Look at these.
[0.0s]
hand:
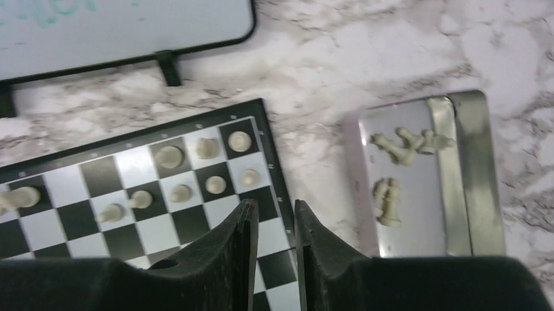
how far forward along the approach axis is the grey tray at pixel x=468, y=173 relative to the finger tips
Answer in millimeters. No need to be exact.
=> about 105 millimetres
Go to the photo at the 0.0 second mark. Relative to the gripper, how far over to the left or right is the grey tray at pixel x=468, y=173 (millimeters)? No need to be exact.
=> right by 187 millimetres
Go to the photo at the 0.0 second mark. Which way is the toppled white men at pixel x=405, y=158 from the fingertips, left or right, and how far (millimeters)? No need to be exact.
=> right by 118 millimetres
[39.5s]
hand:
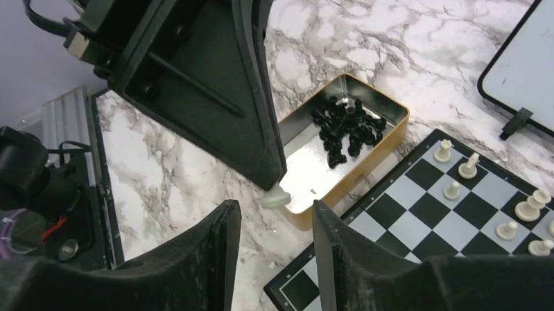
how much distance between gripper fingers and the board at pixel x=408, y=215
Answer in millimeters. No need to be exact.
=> about 229 millimetres
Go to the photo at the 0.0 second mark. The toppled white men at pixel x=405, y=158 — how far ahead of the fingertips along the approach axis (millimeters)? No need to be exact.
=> about 108 millimetres
